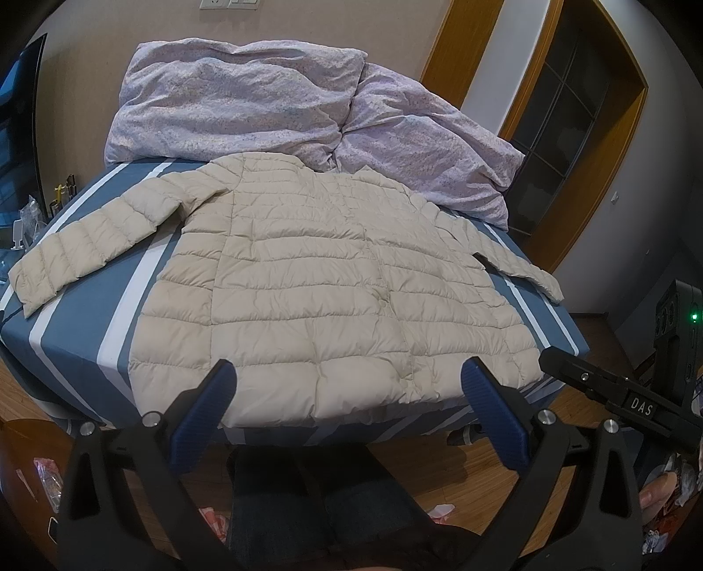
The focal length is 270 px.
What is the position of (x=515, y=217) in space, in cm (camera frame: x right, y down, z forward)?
(106.4, -45.0, 146.3)

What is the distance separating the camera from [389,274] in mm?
361

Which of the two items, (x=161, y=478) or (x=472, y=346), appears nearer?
(x=161, y=478)

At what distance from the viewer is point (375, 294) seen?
0.32 meters

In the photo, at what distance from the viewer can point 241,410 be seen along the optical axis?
0.19 metres

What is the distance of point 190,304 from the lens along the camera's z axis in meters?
0.24

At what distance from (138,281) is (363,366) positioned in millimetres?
281

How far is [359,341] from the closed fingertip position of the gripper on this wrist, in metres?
0.14

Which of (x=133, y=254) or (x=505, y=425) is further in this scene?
(x=133, y=254)

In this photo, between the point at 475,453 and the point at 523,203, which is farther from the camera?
the point at 523,203

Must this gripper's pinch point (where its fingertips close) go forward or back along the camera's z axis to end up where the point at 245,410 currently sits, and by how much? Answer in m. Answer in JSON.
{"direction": "forward", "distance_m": 0.065}

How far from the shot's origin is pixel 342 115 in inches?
23.61

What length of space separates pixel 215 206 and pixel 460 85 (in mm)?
795

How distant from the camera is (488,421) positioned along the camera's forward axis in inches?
3.17

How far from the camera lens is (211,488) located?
0.62 meters

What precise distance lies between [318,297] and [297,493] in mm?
343

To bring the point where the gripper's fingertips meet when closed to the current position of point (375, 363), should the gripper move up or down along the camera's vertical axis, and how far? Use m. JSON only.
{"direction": "down", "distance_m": 0.037}

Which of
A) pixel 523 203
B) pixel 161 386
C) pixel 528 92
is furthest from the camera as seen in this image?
pixel 523 203

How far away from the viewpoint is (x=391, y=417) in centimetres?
24.9

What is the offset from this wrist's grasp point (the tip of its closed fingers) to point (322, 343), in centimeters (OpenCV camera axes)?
(-2.6, 1.9, 12.6)

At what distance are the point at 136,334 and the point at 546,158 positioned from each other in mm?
1866

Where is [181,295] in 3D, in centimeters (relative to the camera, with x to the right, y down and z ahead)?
(-17.6, 0.9, 24.3)

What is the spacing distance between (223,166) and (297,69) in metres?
0.31

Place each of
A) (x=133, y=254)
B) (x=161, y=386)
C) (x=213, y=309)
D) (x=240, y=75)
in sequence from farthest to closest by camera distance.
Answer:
(x=240, y=75), (x=133, y=254), (x=213, y=309), (x=161, y=386)

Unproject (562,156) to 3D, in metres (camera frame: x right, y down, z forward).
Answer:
(1.318, -0.814, 1.141)

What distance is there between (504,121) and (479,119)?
0.383 feet

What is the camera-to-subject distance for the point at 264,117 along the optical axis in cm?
51.9
